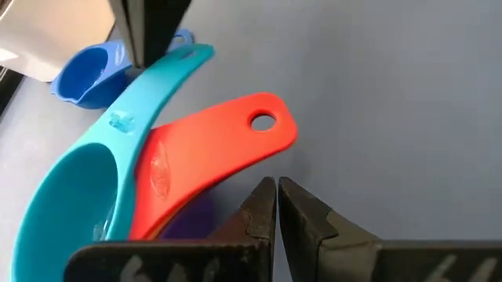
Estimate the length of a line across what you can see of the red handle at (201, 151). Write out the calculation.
Physical span ≈ 6.5 cm
Endpoints: (136, 195), (279, 99)
Span in pixels = √((279 − 136)² + (195 − 99)²) = 172 px
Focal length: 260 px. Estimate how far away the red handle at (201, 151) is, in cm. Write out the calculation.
Distance from the camera = focal length × physical span / span in pixels = 260 × 6.5 / 172 = 9.8 cm
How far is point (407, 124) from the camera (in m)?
0.116
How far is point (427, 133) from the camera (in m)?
0.111
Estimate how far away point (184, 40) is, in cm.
21.6
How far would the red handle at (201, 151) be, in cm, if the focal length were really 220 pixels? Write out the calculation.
Distance from the camera = focal length × physical span / span in pixels = 220 × 6.5 / 172 = 8.3 cm
